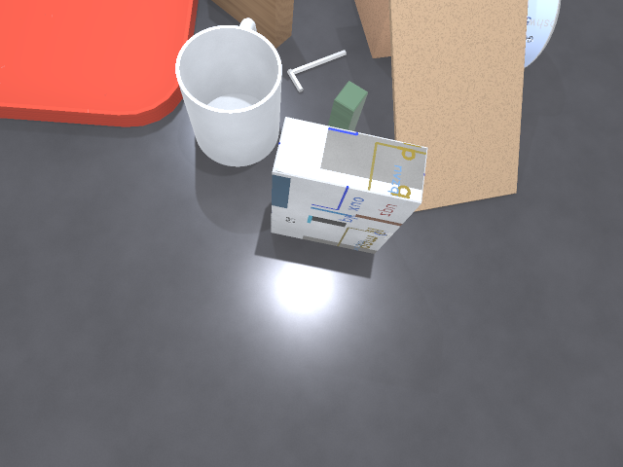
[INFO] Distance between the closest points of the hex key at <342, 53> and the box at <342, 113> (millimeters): 44 mm
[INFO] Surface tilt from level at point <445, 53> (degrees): 37°
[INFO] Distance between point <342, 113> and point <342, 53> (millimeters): 105 mm
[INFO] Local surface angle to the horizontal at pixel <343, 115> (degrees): 90°
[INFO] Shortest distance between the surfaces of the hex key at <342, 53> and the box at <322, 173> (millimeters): 99 mm
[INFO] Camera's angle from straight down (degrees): 18°
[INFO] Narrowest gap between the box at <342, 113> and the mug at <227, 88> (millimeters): 40 mm
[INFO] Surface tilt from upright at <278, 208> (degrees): 0°
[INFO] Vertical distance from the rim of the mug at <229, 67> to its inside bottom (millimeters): 77 mm
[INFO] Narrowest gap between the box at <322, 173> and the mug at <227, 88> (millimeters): 33 mm
